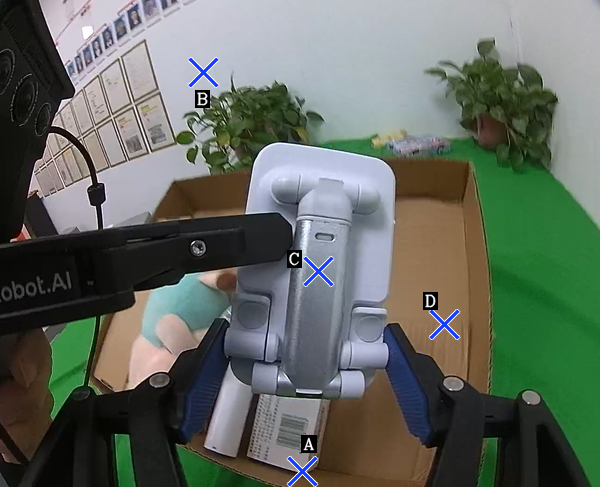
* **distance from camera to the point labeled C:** 4.3 in
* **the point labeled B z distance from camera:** 51.3 in
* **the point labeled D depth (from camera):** 10.9 in
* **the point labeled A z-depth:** 7.9 in
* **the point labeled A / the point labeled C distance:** 8.5 in
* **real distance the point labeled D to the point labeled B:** 63.2 in
